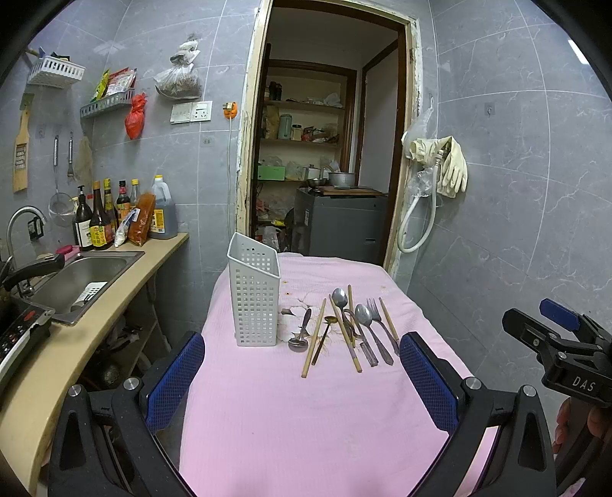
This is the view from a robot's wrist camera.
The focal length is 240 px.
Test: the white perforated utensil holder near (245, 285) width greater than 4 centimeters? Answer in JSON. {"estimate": true}
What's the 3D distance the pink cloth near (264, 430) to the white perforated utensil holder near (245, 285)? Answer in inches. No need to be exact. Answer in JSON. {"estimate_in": 8}
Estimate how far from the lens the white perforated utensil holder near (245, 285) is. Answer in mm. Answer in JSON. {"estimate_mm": 331}
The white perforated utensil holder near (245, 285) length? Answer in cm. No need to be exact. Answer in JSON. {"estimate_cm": 19}
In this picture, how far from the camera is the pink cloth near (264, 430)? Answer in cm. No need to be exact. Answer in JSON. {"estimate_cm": 24}
